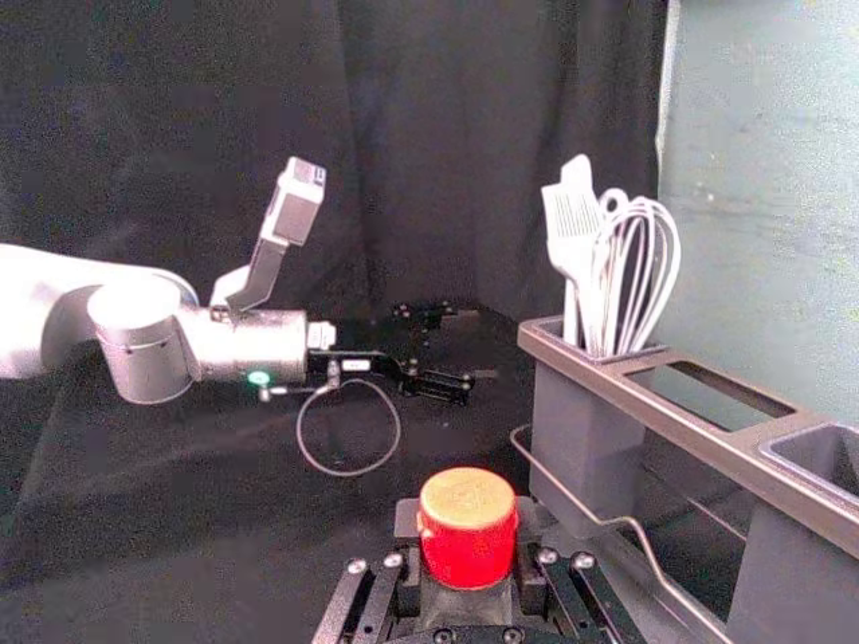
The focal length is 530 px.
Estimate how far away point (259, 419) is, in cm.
53.0
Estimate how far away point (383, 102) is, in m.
0.78
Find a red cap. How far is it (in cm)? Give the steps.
Pixel: (467, 525)
Endpoints: (468, 467), (468, 589)
Size in pixels = 589 - 467 = 122 px
Actual size ≈ 3.0 cm
Distance from the camera = focal length * actual size / size in pixels = 530 * 3.0 / 122 = 13.0 cm
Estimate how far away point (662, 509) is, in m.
0.40
